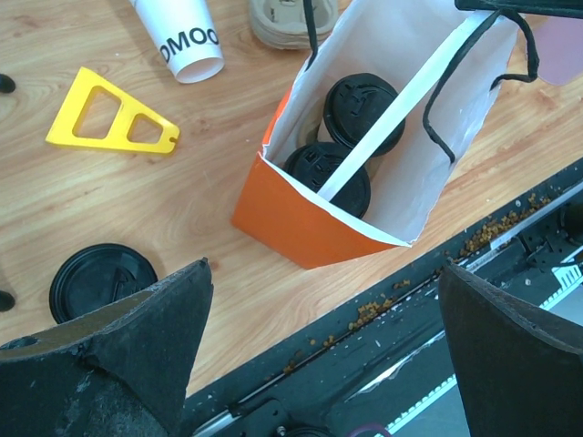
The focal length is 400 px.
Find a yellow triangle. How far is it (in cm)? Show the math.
Location: (89, 84)
Opposite edges: (63, 103), (165, 154)
Size in the image = √((165 − 63)² + (154 − 103)²) = 114 px
True size ≈ 11.9 cm
Depth = focal length × true size ÷ size in the image = 400 × 11.9 ÷ 114 = 41.8 cm
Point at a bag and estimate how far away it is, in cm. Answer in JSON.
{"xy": [419, 43], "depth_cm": 36.9}
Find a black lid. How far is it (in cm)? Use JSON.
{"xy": [105, 272], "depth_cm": 38.2}
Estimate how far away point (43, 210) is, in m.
0.416
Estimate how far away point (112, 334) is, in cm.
7.9
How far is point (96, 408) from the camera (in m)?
0.073
